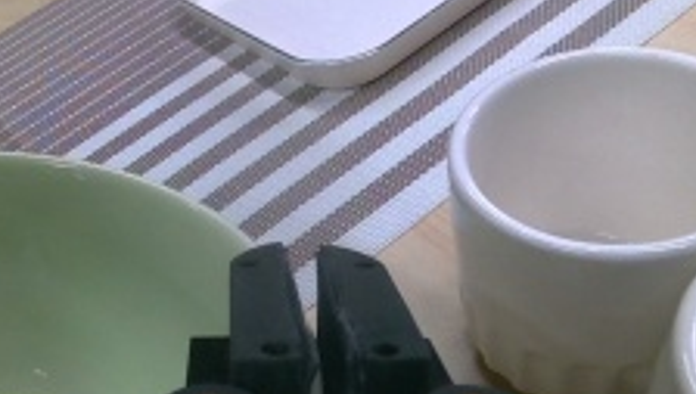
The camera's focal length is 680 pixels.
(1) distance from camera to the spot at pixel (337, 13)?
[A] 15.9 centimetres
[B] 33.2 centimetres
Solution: [B] 33.2 centimetres
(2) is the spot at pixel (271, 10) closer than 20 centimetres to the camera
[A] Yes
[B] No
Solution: [B] No
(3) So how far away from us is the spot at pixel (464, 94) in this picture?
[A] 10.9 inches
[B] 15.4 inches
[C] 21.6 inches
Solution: [A] 10.9 inches
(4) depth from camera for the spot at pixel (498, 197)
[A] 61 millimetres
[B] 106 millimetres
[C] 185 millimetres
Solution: [C] 185 millimetres
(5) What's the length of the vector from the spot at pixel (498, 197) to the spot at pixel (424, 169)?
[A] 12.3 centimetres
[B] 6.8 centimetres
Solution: [B] 6.8 centimetres
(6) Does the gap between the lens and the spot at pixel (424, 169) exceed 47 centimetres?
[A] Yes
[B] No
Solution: [B] No
